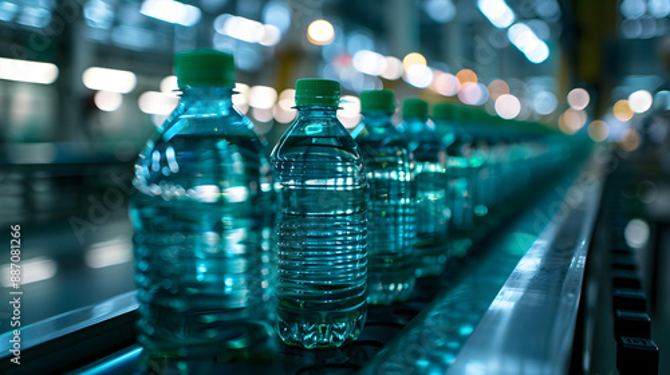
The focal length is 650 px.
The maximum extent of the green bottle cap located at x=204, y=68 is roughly 0.030 metres.
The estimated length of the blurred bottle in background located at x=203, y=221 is 0.184 metres.
